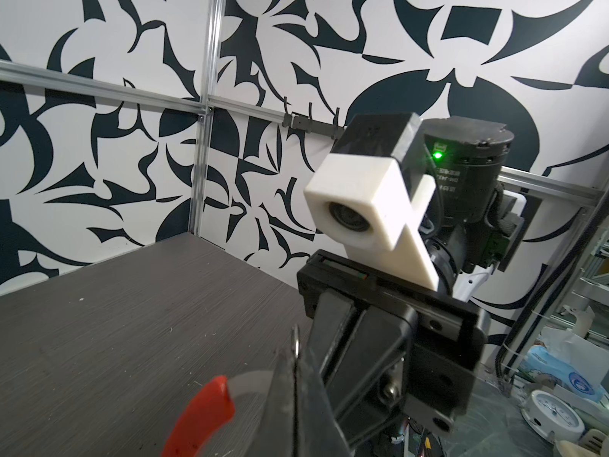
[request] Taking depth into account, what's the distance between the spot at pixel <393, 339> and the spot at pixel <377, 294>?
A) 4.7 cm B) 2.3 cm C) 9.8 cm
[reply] B)
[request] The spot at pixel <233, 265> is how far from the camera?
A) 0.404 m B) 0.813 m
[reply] B)
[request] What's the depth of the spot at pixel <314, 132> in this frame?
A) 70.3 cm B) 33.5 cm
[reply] A)
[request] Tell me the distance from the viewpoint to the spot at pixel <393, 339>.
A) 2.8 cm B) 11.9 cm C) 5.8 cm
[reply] B)
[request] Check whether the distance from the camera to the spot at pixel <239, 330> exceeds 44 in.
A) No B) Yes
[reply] A)
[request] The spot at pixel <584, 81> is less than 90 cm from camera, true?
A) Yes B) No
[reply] A)
